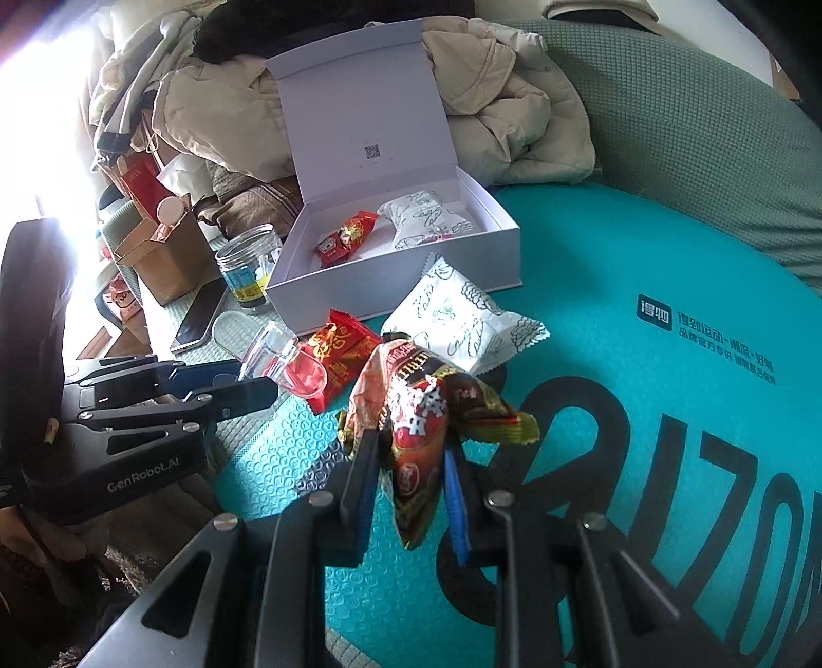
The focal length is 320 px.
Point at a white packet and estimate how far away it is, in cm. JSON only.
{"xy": [446, 314], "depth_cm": 20.8}
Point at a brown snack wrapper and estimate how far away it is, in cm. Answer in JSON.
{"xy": [409, 395], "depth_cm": 10.9}
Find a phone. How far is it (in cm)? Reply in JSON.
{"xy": [198, 321], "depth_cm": 35.2}
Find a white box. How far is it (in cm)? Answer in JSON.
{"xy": [358, 91], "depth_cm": 32.9}
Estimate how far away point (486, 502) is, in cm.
7.6
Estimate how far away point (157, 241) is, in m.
0.347
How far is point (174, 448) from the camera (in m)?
0.089
